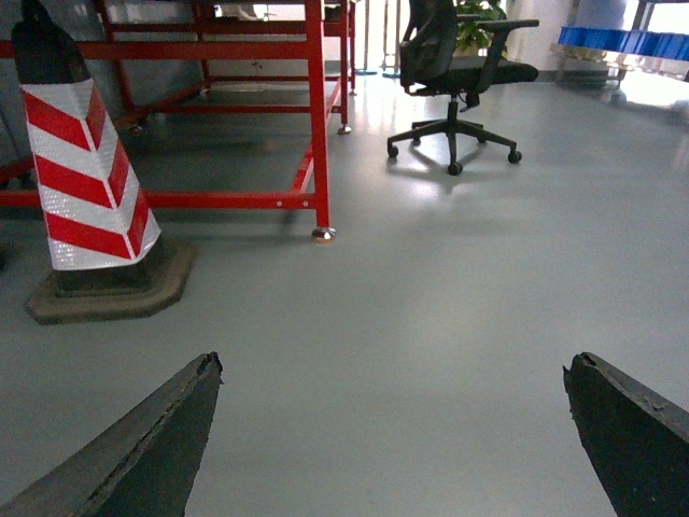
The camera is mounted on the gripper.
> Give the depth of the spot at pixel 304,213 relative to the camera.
156.9 cm
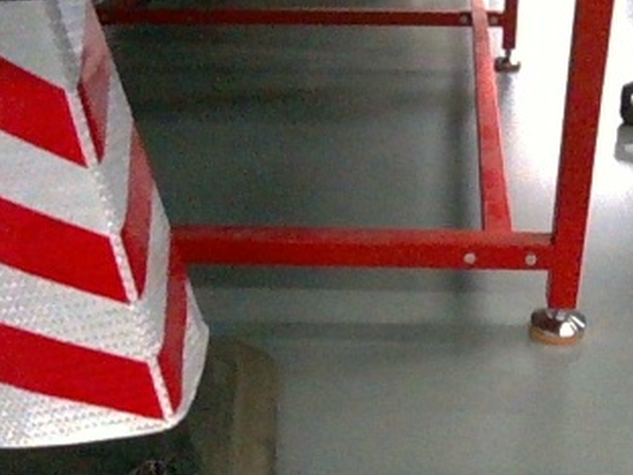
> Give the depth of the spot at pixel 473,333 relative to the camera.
112.7 cm
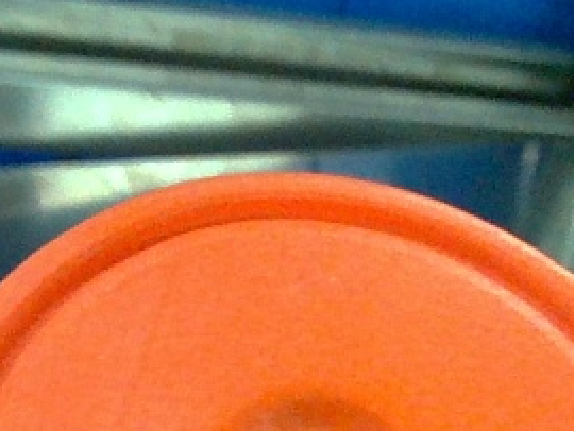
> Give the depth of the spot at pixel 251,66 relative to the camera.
52.9 cm
